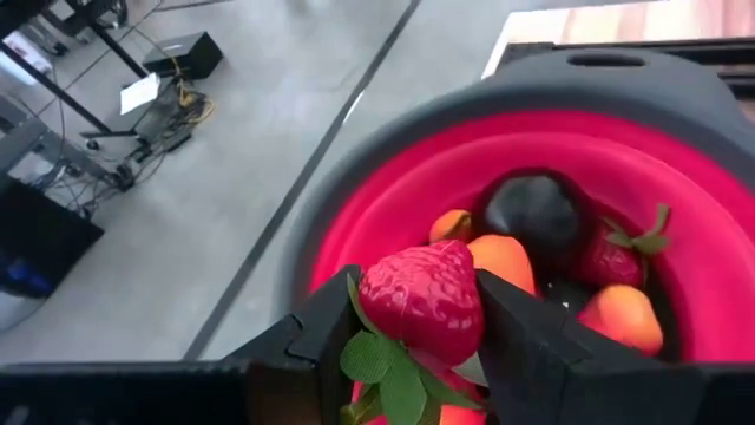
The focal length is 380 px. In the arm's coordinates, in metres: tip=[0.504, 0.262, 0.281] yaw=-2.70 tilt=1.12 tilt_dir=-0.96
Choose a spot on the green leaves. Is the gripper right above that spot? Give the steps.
Green leaves: pixel (383, 366)
Going straight down, the gripper lands at: (416, 282)
Error right in the image ≈ -0.005 m
Error up in the image ≈ -0.027 m
Image right, in the arm's axes = (cos(yaw), sin(yaw)) = (cos(-2.70), sin(-2.70)) = (-0.904, -0.427)
Image up, in the arm's axes = (-sin(yaw), cos(yaw)) = (0.427, -0.904)
Move = error right × image right + error up × image up = -0.005 × (-0.904, -0.427) + (-0.027) × (0.427, -0.904) = (-0.007, 0.027) m
Target = tip + move = (0.504, 0.262) + (-0.007, 0.027) = (0.497, 0.289) m
Distance to move = √((-0.007)² + 0.027²) = 0.028 m
Lined up (within 0.02 m)? 0.028 ≥ 0.02, so no
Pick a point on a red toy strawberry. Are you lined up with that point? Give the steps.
Red toy strawberry: pixel (424, 296)
Going straight down, the gripper lands at: (416, 282)
Error right in the image ≈ 0.007 m
Error up in the image ≈ -0.016 m
Image right, in the arm's axes = (cos(yaw), sin(yaw)) = (cos(-2.70), sin(-2.70)) = (-0.904, -0.427)
Image up, in the arm's axes = (-sin(yaw), cos(yaw)) = (0.427, -0.904)
Move = error right × image right + error up × image up = 0.007 × (-0.904, -0.427) + (-0.016) × (0.427, -0.904) = (-0.013, 0.011) m
Target = tip + move = (0.504, 0.262) + (-0.013, 0.011) = (0.491, 0.273) m
Distance to move = √((-0.013)² + 0.011²) = 0.017 m
Lined up (within 0.02 m)? 0.017 < 0.02, so yes
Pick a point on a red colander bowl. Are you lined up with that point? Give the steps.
Red colander bowl: pixel (355, 201)
Going straight down, the gripper lands at: (416, 282)
Error right in the image ≈ -0.038 m
Error up in the image ≈ 0.081 m
Image right, in the arm's axes = (cos(yaw), sin(yaw)) = (cos(-2.70), sin(-2.70)) = (-0.904, -0.427)
Image up, in the arm's axes = (-sin(yaw), cos(yaw)) = (0.427, -0.904)
Move = error right × image right + error up × image up = -0.038 × (-0.904, -0.427) + 0.081 × (0.427, -0.904) = (0.069, -0.057) m
Target = tip + move = (0.504, 0.262) + (0.069, -0.057) = (0.573, 0.205) m
Distance to move = √(0.069² + (-0.057)²) = 0.089 m
Lined up (within 0.02 m)? 0.089 ≥ 0.02, so no
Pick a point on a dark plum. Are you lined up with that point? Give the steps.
Dark plum: pixel (537, 213)
Going straight down, the gripper lands at: (416, 282)
Error right in the image ≈ 0.046 m
Error up in the image ≈ 0.057 m
Image right, in the arm's axes = (cos(yaw), sin(yaw)) = (cos(-2.70), sin(-2.70)) = (-0.904, -0.427)
Image up, in the arm's axes = (-sin(yaw), cos(yaw)) = (0.427, -0.904)
Move = error right × image right + error up × image up = 0.046 × (-0.904, -0.427) + 0.057 × (0.427, -0.904) = (-0.017, -0.071) m
Target = tip + move = (0.504, 0.262) + (-0.017, -0.071) = (0.487, 0.191) m
Distance to move = √((-0.017)² + (-0.071)²) = 0.073 m
Lined up (within 0.02 m)? 0.073 ≥ 0.02, so no
